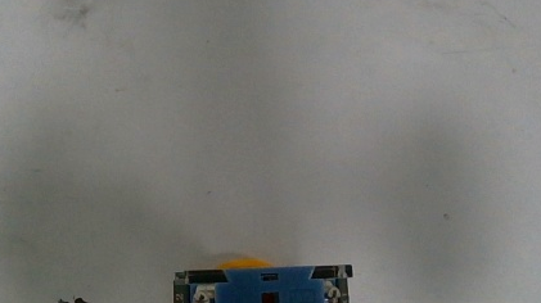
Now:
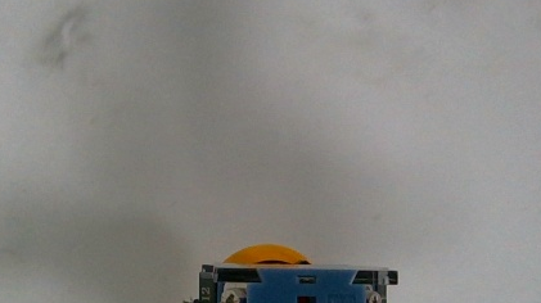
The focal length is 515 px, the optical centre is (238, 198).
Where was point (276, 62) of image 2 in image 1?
[335, 26]
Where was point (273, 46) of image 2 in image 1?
[331, 7]
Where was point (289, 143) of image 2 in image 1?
[347, 124]
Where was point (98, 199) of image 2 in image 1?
[122, 183]
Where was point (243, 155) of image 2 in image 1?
[292, 137]
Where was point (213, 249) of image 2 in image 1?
[254, 247]
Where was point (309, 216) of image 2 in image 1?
[366, 211]
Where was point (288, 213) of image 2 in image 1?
[342, 207]
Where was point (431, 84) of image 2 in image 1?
[517, 58]
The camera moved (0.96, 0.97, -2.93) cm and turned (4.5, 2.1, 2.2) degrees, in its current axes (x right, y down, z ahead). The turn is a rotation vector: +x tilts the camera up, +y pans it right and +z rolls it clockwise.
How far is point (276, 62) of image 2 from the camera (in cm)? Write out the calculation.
Same point in image 1: (335, 26)
Lens distortion: small
With the camera's turn undone = (335, 26) rotated by (-4.5, -2.1, -2.2) degrees = (308, 68)
Parallax in x = 308 - 276 = 32 px
Pixels from centre = 308 - 238 = 70 px
Depth = (focal length * move right - pixels from centre * move ahead) / parallax = (515 * 0.96 - 70 * (-2.93)) / 32 = (494.4 - (-205.1)) / 32 = 699.5 / 32 = 21.9 cm
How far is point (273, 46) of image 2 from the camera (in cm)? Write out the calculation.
Same point in image 1: (331, 7)
Lens distortion: small
With the camera's turn undone = (331, 7) rotated by (-4.5, -2.1, -2.2) degrees = (303, 50)
Parallax in x = 303 - 273 = 30 px
Pixels from centre = 303 - 238 = 65 px
Depth = (focal length * move right - pixels from centre * move ahead) / parallax = (515 * 0.96 - 65 * (-2.93)) / 30 = (494.4 - (-190.45)) / 30 = 684.85 / 30 = 22.8 cm
